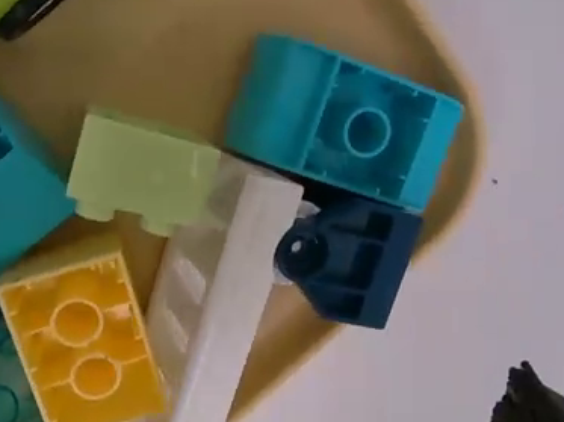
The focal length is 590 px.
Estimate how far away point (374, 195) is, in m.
0.16
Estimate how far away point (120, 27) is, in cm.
15.9
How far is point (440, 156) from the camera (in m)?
0.16
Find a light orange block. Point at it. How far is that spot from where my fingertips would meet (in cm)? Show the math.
Where the fingertips would meet: at (209, 415), depth ≈ 9.5 cm
Light orange block: at (67, 300), depth ≈ 14.9 cm
Ahead = object depth - fingertip depth = 14.9 - 9.5 = 5.4 cm
Right of the fingertips ≈ -3.6 cm
Down from the fingertips ≈ -0.9 cm
Distance = sqrt(ahead^2 + right^2 + down^2) = sqrt(5.4^2 + (-3.6)^2 + (-0.9)^2) = 6.6 cm
